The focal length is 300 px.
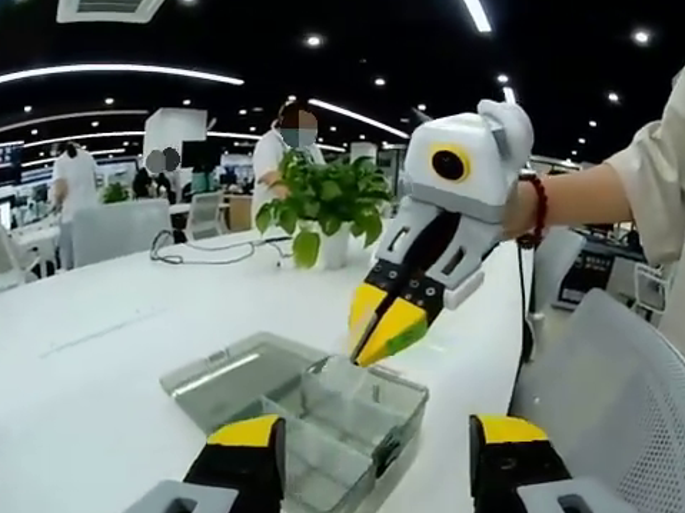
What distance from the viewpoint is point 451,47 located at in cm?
313.7

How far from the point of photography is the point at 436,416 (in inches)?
10.54

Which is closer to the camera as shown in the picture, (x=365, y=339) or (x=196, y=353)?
(x=365, y=339)

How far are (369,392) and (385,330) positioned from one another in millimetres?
150

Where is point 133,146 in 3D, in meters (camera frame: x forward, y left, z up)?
(4.831, 4.349, 2.359)

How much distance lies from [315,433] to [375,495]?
0.235 feet

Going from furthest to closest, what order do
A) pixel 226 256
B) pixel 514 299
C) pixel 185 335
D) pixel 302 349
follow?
pixel 226 256 → pixel 514 299 → pixel 185 335 → pixel 302 349

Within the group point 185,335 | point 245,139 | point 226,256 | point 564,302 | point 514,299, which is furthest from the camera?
point 245,139

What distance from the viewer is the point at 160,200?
1090 millimetres

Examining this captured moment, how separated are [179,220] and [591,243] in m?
4.187

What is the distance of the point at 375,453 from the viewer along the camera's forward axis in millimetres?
176

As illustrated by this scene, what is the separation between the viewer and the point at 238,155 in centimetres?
567.4

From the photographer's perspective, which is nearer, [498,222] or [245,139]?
[498,222]

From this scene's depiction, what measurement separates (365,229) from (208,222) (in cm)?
262.5

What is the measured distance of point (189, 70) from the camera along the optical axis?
327.9cm

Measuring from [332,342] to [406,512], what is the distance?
0.277 metres

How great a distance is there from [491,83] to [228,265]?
16.016ft

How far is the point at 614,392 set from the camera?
0.147 m

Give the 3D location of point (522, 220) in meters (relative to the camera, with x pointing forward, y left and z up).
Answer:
(0.215, -0.147, 0.033)

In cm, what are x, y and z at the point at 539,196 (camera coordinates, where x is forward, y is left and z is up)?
(21.4, -16.6, 5.6)

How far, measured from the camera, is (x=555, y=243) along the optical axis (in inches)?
49.00

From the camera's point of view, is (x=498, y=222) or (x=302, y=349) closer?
(x=498, y=222)

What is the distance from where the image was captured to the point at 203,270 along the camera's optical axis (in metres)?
0.746
